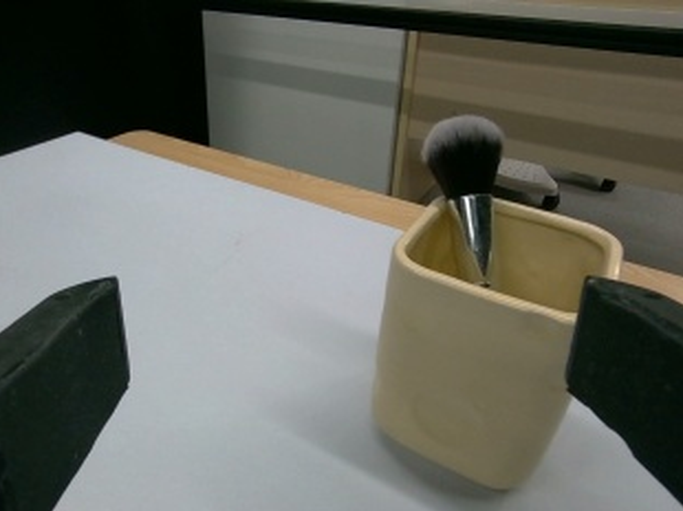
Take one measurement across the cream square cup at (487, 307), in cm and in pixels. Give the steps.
Physical size ~ 12.7 cm
Endpoints: (429, 460), (526, 207)
Apparent size = sqrt((526 - 429)**2 + (460 - 207)**2) = 271 px
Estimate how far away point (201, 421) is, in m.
0.253
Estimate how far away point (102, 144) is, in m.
0.595
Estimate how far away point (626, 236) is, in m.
1.644
